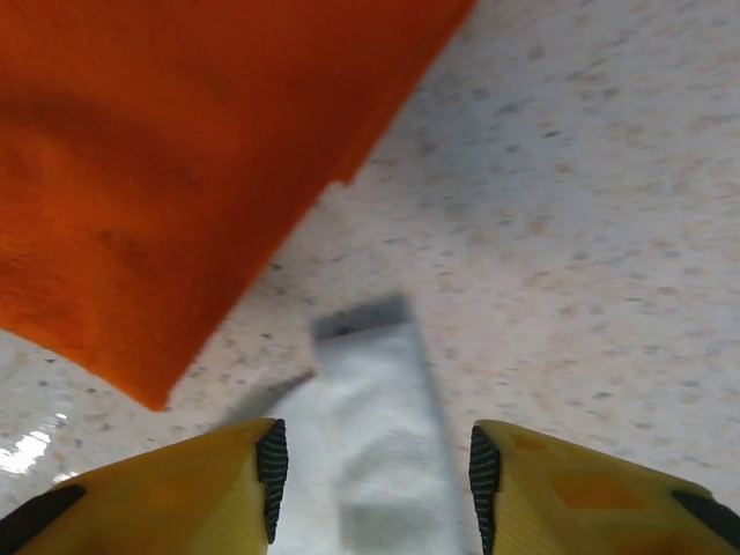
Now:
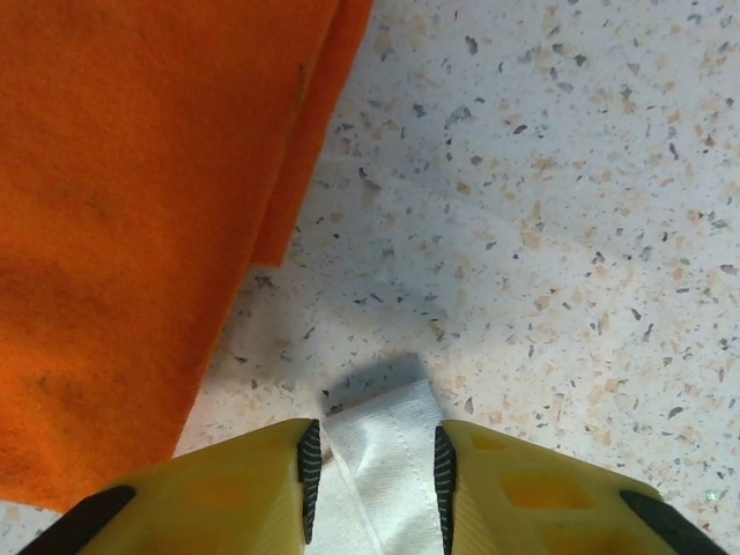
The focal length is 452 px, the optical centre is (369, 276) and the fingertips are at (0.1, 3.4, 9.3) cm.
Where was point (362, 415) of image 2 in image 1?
[350, 343]
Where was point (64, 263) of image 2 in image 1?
[167, 130]
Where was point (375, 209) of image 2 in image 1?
[424, 165]
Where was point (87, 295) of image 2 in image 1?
[178, 164]
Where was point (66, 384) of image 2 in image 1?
[130, 242]
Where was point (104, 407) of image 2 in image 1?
[162, 271]
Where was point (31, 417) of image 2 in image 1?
[83, 267]
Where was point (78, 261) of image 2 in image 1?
[181, 132]
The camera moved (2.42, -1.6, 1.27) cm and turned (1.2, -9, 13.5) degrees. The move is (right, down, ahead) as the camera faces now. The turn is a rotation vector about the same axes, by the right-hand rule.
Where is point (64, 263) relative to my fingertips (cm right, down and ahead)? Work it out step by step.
Match in image 1: (167, 130)
Lens distortion: small
Corrected for the turn = (167, 130) rotated by (-1.2, 9, -13.5) degrees = (223, 188)
Parallax in x = 223 - 64 = 159 px
Pixels from centre = 223 - 369 = -146 px
Depth = (focal length × move right - pixels from centre × move ahead) / parallax = (452 × 2.42 - (-146) × 1.27) / 159 = (1093.84 - (-185.42)) / 159 = 1279.26 / 159 = 8.0 cm
Right of the camera = (x - centre x) × depth / focal length = (64 - 369) × 8.0 / 452 = -5.4 cm
Down from the camera = (y - centre y) × depth / focal length = (263 - 276) × 8.0 / 452 = -0.2 cm
From the fingertips = (right, down, depth) - fingertips = (-5.4, -0.2, 8.0) - (0.1, 3.4, 9.3) = (-5.5, -3.6, -1.3) cm
Between the fingers? no
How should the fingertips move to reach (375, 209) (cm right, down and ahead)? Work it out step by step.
Match in image 1: (424, 165)
Lens distortion: small
Corrected for the turn = (424, 165) rotated by (-1.2, 9, -13.5) degrees = (469, 154)
Parallax in x = 469 - 375 = 94 px
Pixels from centre = 469 - 369 = 100 px
Depth = (focal length × move right - pixels from centre × move ahead) / parallax = (452 × 2.42 - 100 × 1.27) / 94 = (1093.84 - 127) / 94 = 966.84 / 94 = 10.3 cm
Right of the camera = (x - centre x) × depth / focal length = (375 - 369) × 10.3 / 452 = 0.1 cm
Down from the camera = (y - centre y) × depth / focal length = (209 - 276) × 10.3 / 452 = -1.5 cm
From the fingertips = (right, down, depth) - fingertips = (0.1, -1.5, 10.3) - (0.1, 3.4, 9.3) = (0.0, -4.9, 1.0) cm
Between the fingers? no
